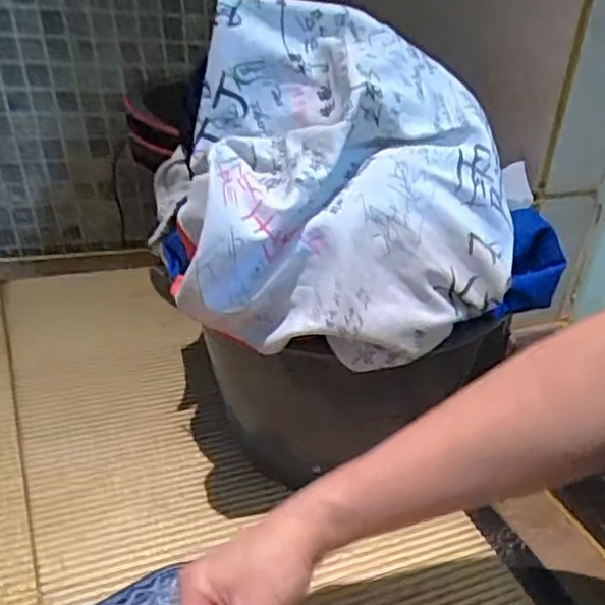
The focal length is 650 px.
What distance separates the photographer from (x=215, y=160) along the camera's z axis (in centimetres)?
40.8

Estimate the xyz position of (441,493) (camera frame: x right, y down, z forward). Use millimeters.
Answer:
(83, 114, 358)

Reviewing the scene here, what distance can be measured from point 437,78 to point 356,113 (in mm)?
97

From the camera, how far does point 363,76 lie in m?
0.430

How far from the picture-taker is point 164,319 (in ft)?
2.697

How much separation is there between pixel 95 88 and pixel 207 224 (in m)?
0.633

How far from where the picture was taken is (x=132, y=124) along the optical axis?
743 mm

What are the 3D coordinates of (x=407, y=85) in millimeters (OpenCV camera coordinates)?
(72, -127, 450)

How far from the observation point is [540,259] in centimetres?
50.6

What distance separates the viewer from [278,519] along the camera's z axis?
0.372 metres

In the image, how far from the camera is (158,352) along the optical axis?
0.768m

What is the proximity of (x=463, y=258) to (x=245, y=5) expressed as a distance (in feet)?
0.645

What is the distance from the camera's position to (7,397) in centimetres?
68.6

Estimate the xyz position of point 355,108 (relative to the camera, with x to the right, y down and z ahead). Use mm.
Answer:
(37, -106, 426)

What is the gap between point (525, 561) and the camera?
0.518 metres

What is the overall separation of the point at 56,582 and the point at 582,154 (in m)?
0.553

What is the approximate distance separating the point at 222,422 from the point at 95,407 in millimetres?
130
